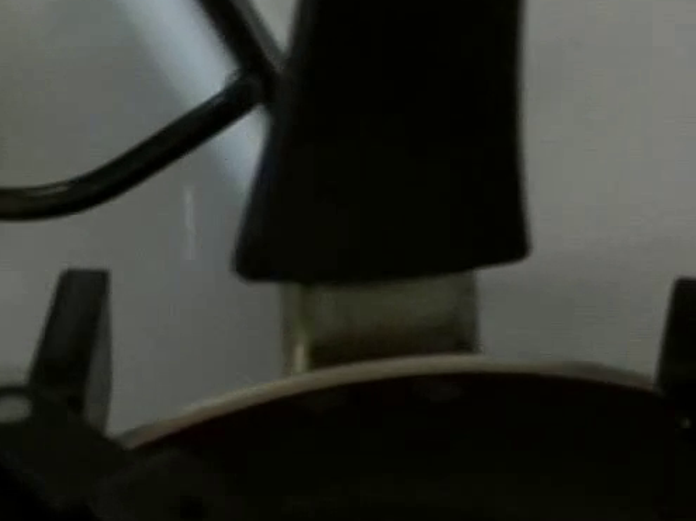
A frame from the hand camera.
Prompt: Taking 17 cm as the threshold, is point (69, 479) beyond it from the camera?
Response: no

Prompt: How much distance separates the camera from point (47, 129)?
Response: 24.1 cm

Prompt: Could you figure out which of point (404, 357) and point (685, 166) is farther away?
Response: point (685, 166)

